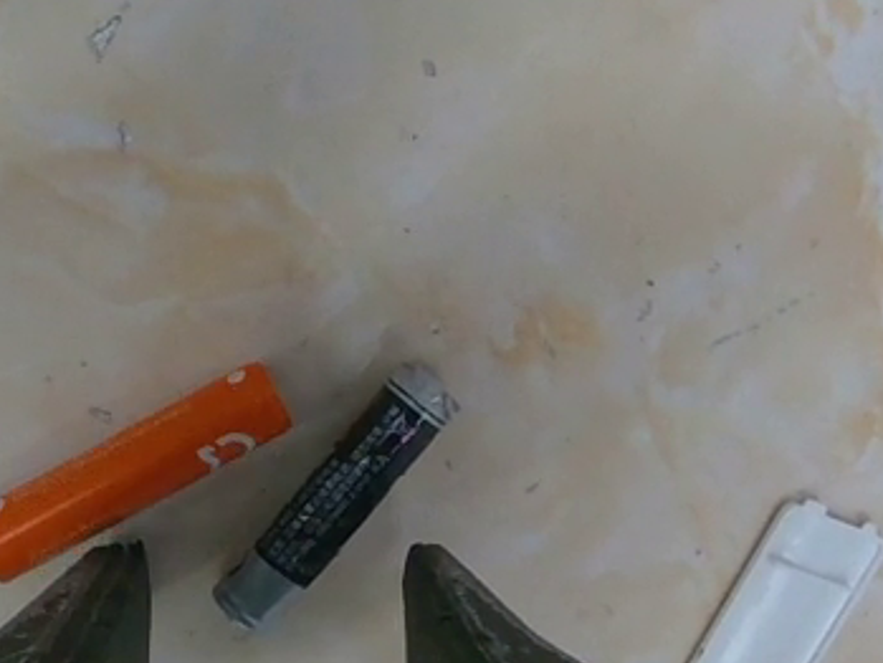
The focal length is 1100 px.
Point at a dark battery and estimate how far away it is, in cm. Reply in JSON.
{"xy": [411, 408], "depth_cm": 14.4}
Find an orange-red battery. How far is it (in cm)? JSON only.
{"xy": [226, 418], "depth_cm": 14.1}
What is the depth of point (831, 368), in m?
0.168
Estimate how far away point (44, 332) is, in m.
0.137
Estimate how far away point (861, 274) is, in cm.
16.4
